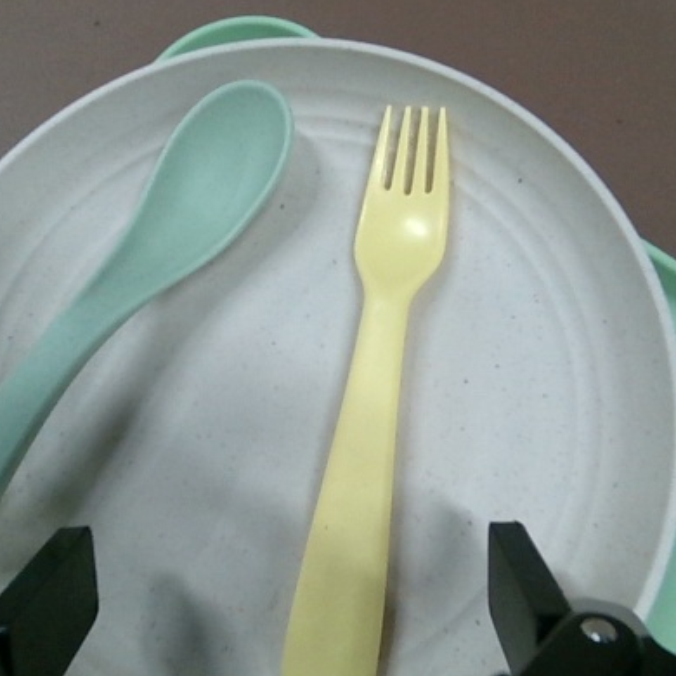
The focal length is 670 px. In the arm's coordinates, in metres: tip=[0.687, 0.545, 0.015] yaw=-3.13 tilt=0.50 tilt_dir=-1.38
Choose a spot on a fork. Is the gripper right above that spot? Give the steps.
Fork: pixel (331, 640)
Going straight down, the gripper lands at: (297, 548)
Error right in the image ~ 0.010 m
Error up in the image ~ -0.021 m
Image right, in the arm's axes = (cos(yaw), sin(yaw)) = (cos(-3.13), sin(-3.13)) = (-1.000, -0.012)
Image up, in the arm's axes = (-sin(yaw), cos(yaw)) = (0.012, -1.000)
Move = error right * image right + error up * image up = 0.010 * (-1.000, -0.012) + (-0.021) * (0.012, -1.000) = (-0.010, 0.021) m
Goal = tip + move = (0.687, 0.545) + (-0.010, 0.021) = (0.677, 0.566) m
Length of the move = sqrt((-0.010)**2 + 0.021**2) = 0.023 m
Lined up (within 0.02 m)? 0.023 >= 0.02, so no
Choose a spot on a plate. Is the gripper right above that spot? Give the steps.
Plate: pixel (186, 441)
Going straight down, the gripper lands at: (297, 548)
Error right in the image ~ -0.030 m
Error up in the image ~ 0.027 m
Image right, in the arm's axes = (cos(yaw), sin(yaw)) = (cos(-3.13), sin(-3.13)) = (-1.000, -0.012)
Image up, in the arm's axes = (-sin(yaw), cos(yaw)) = (0.012, -1.000)
Move = error right * image right + error up * image up = -0.030 * (-1.000, -0.012) + 0.027 * (0.012, -1.000) = (0.030, -0.027) m
Goal = tip + move = (0.687, 0.545) + (0.030, -0.027) = (0.717, 0.518) m
Length of the move = sqrt(0.030**2 + (-0.027)**2) = 0.040 m
Lined up (within 0.02 m)? 0.040 >= 0.02, so no
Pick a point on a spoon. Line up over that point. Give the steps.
Spoon: pixel (221, 163)
Going straight down, the gripper lands at: (297, 548)
Error right in the image ~ -0.017 m
Error up in the image ~ 0.098 m
Image right, in the arm's axes = (cos(yaw), sin(yaw)) = (cos(-3.13), sin(-3.13)) = (-1.000, -0.012)
Image up, in the arm's axes = (-sin(yaw), cos(yaw)) = (0.012, -1.000)
Move = error right * image right + error up * image up = -0.017 * (-1.000, -0.012) + 0.098 * (0.012, -1.000) = (0.018, -0.098) m
Goal = tip + move = (0.687, 0.545) + (0.018, -0.098) = (0.705, 0.447) m
Length of the move = sqrt(0.018**2 + (-0.098)**2) = 0.100 m
Lined up already (within 0.02 m)? 0.100 >= 0.02, so no
